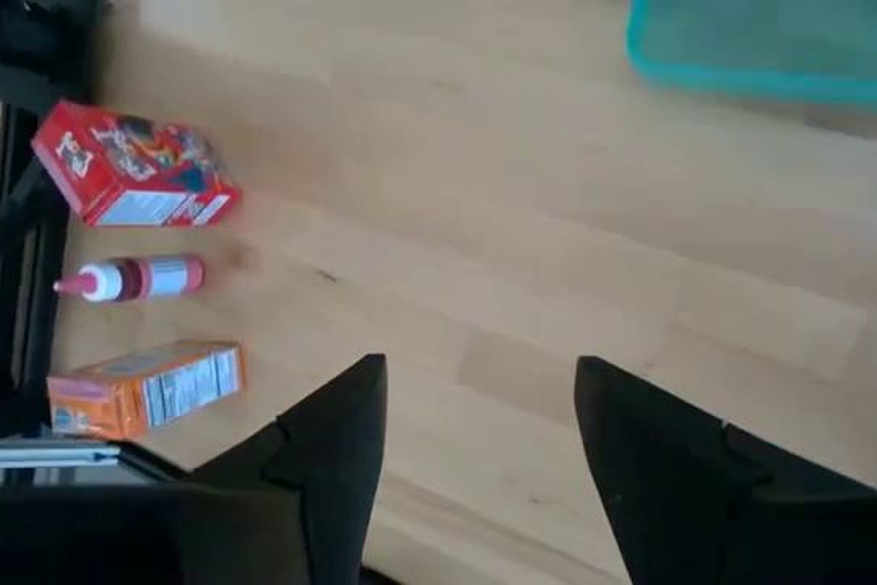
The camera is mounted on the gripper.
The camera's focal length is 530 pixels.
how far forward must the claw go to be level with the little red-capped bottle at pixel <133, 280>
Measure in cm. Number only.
28
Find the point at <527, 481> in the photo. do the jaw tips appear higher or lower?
Higher
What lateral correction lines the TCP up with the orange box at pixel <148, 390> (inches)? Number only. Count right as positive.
-8
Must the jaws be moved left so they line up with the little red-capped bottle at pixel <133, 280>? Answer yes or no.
Yes
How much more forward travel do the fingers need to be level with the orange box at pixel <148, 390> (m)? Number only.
0.22
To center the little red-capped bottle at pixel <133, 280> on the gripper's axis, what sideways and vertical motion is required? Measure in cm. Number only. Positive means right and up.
-24, -8
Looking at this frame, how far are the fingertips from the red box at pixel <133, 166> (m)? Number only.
0.34
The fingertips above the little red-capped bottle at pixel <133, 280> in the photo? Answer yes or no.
No
